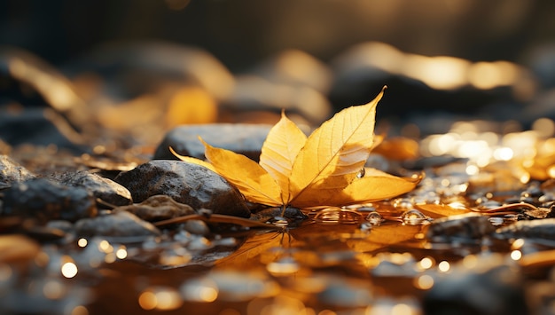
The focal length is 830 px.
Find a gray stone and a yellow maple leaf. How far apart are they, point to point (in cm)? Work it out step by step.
Gray stone: pixel (185, 186), depth ≈ 31.7 cm
Yellow maple leaf: pixel (312, 163), depth ≈ 30.2 cm
Offset in the image plane ≈ 4.8 cm
Depth offset = 31.7 − 30.2 = 1.5 cm
Total distance = √(offset in the image plane² + depth offset²) = √(4.8² + 1.5²) = 5.0 cm
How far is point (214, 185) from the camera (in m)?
0.316
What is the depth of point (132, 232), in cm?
27.7
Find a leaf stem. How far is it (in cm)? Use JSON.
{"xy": [217, 220], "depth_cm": 29.2}
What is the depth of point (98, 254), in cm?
26.2
